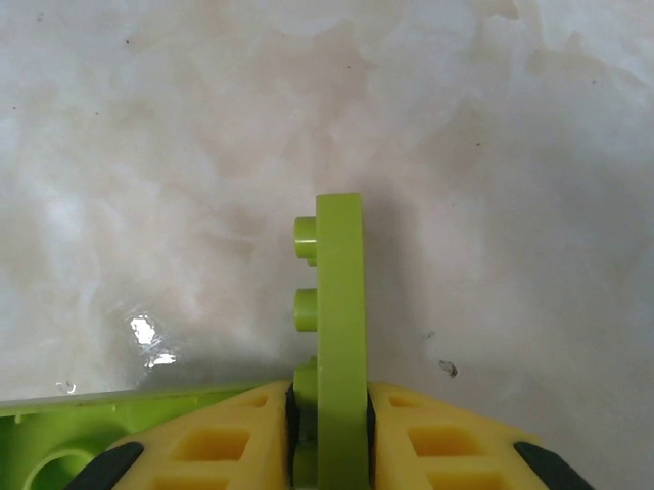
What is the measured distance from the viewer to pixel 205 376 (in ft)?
0.361

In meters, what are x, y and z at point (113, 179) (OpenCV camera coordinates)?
(-0.065, -0.021, 0.122)

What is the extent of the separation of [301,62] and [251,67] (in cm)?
1.6

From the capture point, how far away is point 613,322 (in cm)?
10.5

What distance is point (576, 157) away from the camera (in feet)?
0.370

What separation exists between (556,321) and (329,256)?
6.7 centimetres

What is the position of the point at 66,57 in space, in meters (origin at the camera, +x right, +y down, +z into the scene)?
(-0.085, -0.063, 0.130)

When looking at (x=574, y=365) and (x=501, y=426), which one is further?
(x=574, y=365)

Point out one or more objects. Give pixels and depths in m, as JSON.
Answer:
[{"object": "thin lime green lego plate", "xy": [340, 296], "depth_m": 0.081}]

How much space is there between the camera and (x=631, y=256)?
0.351ft

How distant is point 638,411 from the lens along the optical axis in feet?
0.330

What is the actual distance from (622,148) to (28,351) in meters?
0.179

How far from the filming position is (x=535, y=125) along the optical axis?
0.115 metres

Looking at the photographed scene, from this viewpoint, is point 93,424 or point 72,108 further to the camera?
point 72,108

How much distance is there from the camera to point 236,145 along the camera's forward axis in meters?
0.121

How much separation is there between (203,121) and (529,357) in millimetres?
115

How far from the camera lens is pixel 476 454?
0.212 feet
